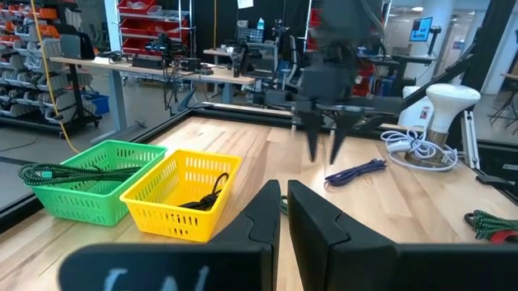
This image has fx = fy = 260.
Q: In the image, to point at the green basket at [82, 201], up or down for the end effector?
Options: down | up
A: down
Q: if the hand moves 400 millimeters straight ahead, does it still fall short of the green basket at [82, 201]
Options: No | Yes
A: No
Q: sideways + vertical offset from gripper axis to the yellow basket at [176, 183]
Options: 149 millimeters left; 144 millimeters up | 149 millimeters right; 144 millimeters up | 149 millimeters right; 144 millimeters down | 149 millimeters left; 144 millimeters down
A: 149 millimeters left; 144 millimeters down
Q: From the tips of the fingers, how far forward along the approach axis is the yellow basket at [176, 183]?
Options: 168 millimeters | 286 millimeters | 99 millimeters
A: 286 millimeters
